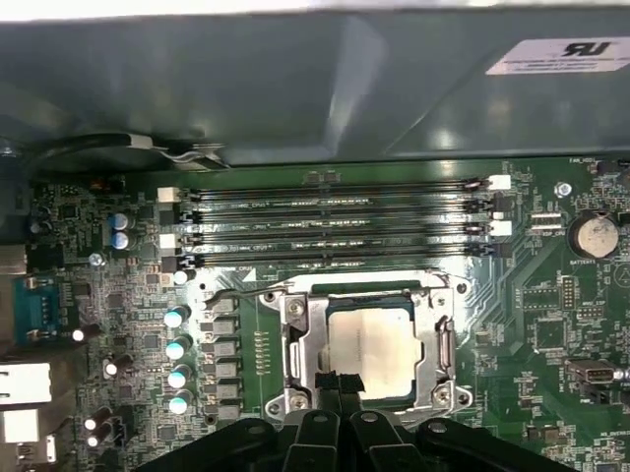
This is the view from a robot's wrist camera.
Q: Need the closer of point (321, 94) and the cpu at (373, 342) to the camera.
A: Point (321, 94).
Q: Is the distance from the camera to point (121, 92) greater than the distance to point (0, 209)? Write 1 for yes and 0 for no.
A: 0
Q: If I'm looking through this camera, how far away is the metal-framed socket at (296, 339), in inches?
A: ~7.5 inches.
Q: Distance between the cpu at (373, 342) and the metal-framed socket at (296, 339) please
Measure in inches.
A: ~1.5 inches.
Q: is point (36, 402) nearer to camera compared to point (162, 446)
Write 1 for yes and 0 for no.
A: 1
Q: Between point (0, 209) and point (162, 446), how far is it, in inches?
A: ~5.3 inches.
